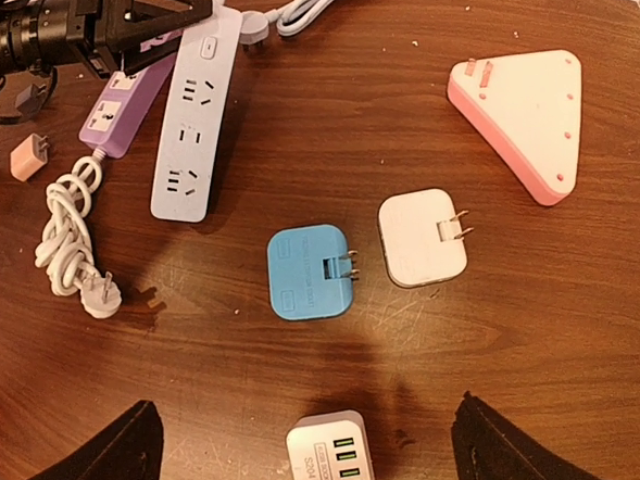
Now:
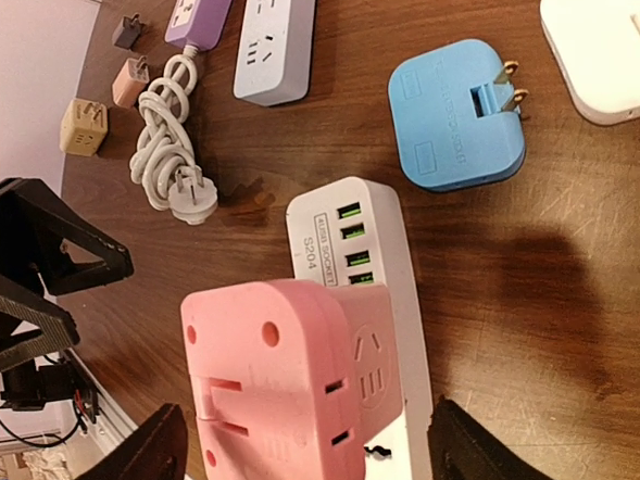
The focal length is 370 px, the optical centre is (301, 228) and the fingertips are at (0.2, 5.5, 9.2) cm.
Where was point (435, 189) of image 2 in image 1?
[291, 320]
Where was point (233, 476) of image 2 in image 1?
out of view
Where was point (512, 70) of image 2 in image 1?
[352, 254]
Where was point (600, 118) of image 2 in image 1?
[403, 284]
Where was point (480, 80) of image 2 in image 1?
[331, 255]
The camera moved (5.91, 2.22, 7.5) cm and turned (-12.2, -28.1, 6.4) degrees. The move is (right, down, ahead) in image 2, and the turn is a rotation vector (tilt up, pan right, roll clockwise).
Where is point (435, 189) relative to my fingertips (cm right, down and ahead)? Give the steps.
Same point in image 1: (291, 320)
Lens distortion: too large to triangulate
Estimated depth ≈ 15.7 cm
Right of the camera ≈ 5.9 cm
Down from the camera ≈ -1.8 cm
Offset = (right, down, depth) - fingertips = (5.9, -1.8, 15.7) - (0.2, 5.5, 9.2) = (5.7, -7.3, 6.5) cm
If I closed now, would that point be between the fingertips? no
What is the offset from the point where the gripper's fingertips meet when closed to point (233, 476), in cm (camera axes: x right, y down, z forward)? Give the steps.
Same point in image 1: out of view, so can't triangulate
Estimated depth ≈ 9.1 cm
Right of the camera ≈ -2.0 cm
Down from the camera ≈ 7.3 cm
Offset = (right, down, depth) - fingertips = (-2.0, 7.3, 9.1) - (0.2, 5.5, 9.2) = (-2.2, 1.8, -0.1) cm
If I closed now, would that point be between the fingertips? maybe
